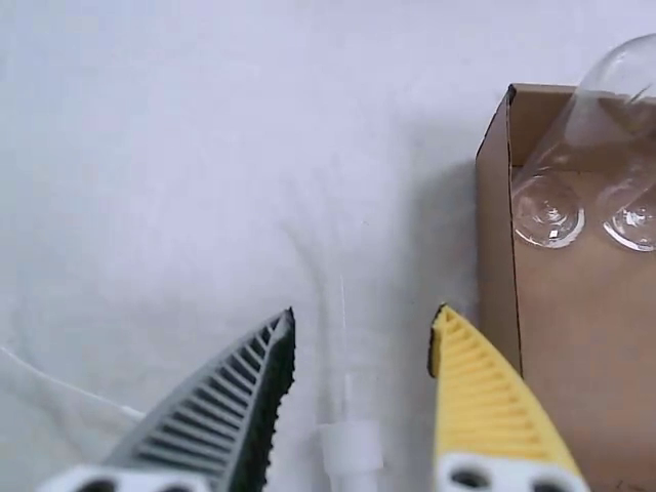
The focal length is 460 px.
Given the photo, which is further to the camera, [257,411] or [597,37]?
[597,37]

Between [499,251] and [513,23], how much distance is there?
0.18 m

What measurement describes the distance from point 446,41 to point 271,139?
0.12 metres

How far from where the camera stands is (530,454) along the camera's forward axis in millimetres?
82

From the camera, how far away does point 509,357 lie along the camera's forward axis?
160mm

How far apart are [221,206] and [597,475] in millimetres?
199

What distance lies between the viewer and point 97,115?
259mm

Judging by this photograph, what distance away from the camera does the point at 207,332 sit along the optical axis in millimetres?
205

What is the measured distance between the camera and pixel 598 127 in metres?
0.16

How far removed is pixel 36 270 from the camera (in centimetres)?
21.9

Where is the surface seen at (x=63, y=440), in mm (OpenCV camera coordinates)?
(-107, 77, 187)

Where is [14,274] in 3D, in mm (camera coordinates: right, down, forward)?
(-147, 12, 219)

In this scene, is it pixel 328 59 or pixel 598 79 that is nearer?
pixel 598 79

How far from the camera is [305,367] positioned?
198mm

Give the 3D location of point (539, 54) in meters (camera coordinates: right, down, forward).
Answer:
(0.126, -0.115, 0.275)

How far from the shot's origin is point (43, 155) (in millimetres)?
248

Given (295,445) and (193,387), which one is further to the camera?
(295,445)

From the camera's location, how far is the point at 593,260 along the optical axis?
0.22 metres

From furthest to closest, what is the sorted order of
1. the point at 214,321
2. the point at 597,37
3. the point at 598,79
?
the point at 597,37
the point at 214,321
the point at 598,79

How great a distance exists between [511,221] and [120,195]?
0.611ft

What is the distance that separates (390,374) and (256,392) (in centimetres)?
11.1

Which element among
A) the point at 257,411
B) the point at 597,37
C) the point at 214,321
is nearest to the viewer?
the point at 257,411

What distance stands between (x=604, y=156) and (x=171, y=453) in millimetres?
173
